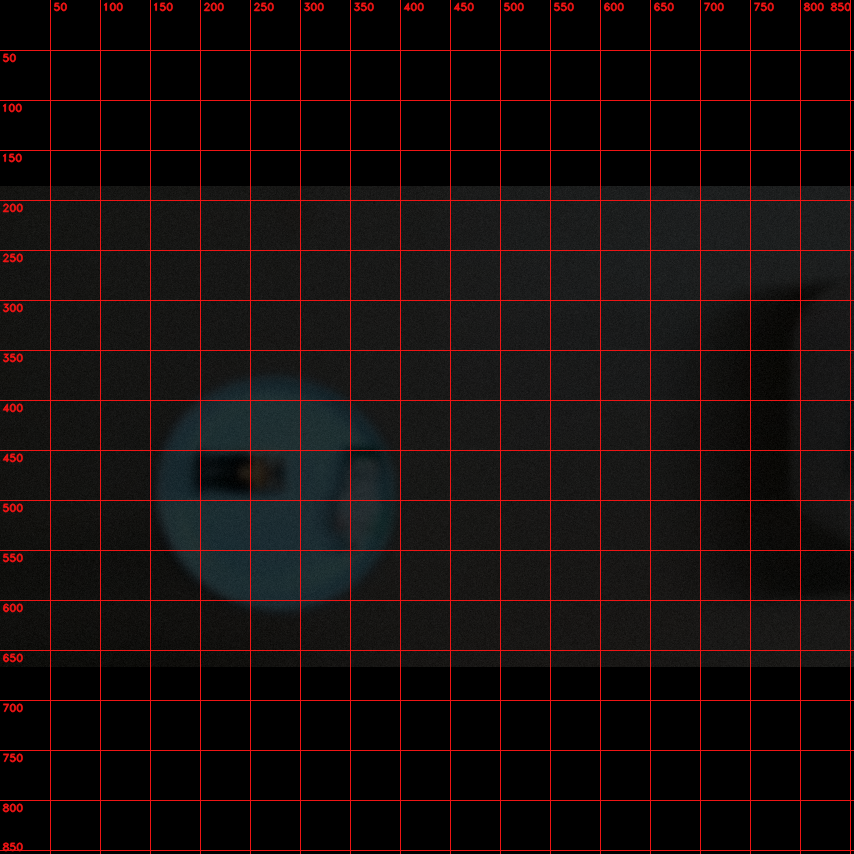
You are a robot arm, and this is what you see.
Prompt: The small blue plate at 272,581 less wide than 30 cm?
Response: yes

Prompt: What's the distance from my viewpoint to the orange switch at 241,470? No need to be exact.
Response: 57 cm

